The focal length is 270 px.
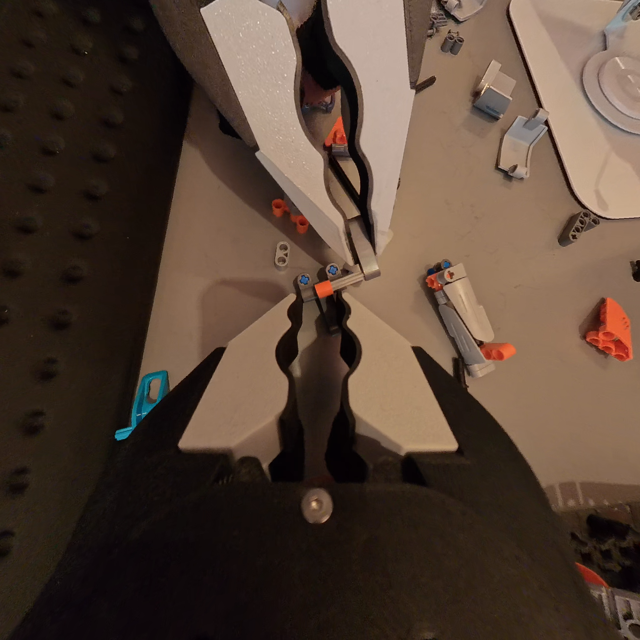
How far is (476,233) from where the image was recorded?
18.6cm

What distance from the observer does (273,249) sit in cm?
16.3

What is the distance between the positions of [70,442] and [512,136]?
32.7 cm

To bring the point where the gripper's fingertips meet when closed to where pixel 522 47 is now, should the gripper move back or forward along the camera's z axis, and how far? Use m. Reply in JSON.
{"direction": "forward", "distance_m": 0.075}

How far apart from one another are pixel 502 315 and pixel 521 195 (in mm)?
97

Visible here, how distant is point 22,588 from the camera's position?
3.89 inches

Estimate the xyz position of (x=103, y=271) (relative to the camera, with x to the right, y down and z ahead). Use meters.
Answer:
(-0.103, -0.023, 0.128)

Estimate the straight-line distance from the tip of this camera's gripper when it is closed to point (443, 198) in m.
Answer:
0.12

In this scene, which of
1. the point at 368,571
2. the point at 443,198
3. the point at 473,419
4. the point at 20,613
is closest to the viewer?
the point at 368,571

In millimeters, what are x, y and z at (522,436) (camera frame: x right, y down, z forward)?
(121, 69, 160)

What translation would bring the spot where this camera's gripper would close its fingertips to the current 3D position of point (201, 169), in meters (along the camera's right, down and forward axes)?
(-0.074, -0.079, 0.014)

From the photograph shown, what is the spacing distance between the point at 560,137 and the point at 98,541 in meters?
0.34

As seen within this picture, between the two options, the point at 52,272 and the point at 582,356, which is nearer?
the point at 52,272

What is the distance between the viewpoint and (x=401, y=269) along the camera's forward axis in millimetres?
172

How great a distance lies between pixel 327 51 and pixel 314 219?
0.06 m

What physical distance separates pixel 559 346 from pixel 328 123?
0.22m

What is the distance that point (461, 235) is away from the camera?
184 mm

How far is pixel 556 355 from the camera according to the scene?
0.17 m

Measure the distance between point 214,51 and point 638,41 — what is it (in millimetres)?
394

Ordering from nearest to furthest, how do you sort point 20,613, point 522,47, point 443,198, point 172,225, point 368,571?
point 368,571 < point 20,613 < point 172,225 < point 443,198 < point 522,47

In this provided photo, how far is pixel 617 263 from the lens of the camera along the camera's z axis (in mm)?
197

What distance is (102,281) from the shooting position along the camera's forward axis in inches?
4.99

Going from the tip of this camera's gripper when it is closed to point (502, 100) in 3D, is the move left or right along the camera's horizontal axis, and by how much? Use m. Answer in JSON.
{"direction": "right", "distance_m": 0.128}

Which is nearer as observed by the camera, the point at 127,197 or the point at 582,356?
the point at 127,197

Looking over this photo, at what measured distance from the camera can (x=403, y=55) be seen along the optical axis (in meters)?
0.09

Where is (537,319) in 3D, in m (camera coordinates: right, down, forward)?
(0.144, 0.000, 0.178)

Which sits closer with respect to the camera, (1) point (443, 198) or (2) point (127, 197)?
(2) point (127, 197)
